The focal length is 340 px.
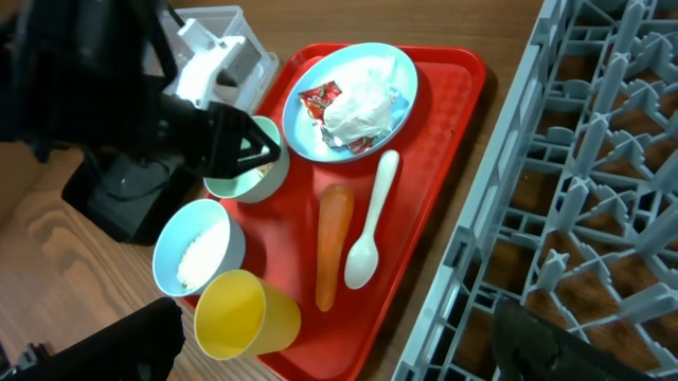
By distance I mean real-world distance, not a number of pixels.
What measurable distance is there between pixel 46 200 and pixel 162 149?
622 mm

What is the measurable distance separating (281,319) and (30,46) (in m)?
0.265

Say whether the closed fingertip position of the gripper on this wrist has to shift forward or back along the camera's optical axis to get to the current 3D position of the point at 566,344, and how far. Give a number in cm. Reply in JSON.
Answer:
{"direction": "back", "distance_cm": 2.8}

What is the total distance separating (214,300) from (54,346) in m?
0.372

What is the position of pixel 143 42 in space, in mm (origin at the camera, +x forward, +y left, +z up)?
(235, 132, 101)

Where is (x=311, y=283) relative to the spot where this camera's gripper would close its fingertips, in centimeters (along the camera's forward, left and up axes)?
(27.2, 2.5, -6.5)

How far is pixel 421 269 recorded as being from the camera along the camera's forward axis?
328 mm

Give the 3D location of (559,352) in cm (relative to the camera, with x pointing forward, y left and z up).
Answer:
(6.7, -4.4, -3.2)

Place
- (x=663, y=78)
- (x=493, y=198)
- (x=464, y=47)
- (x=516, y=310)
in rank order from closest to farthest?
1. (x=516, y=310)
2. (x=493, y=198)
3. (x=663, y=78)
4. (x=464, y=47)

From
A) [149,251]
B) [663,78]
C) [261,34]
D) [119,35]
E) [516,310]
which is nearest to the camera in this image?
[516,310]

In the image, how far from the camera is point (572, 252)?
27.8cm

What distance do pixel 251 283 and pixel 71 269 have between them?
1.438ft

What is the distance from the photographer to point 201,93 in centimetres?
29.9

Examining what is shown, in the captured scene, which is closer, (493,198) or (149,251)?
(493,198)

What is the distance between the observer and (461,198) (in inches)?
13.40

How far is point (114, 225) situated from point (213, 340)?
14.30 inches

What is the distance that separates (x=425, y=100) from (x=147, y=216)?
0.411m

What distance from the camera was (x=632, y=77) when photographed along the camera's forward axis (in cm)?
31.9

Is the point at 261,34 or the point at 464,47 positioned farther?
the point at 261,34

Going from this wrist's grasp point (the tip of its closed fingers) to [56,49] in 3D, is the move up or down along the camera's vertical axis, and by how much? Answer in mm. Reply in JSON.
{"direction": "up", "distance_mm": 121}

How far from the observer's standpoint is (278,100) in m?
0.522

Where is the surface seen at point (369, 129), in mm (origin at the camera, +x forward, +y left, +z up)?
(396, -39, 69)

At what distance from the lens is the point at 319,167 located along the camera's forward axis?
1.409 ft

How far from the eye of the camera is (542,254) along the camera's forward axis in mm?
285

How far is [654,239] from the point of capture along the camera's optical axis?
0.232 meters

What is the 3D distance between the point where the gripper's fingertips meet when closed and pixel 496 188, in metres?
0.218

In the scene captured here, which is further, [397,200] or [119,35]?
[397,200]
